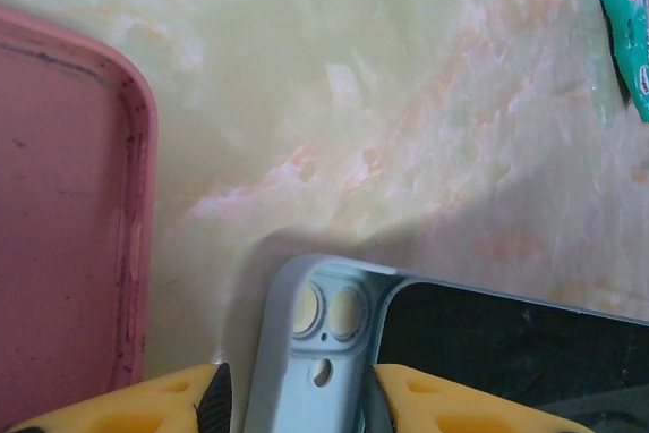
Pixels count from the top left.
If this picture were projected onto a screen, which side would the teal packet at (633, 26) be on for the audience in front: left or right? Right.
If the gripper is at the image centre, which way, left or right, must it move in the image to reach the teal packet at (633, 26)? Right.
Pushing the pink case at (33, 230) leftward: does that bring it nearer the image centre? No.
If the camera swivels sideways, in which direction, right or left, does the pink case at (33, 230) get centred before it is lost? Left.
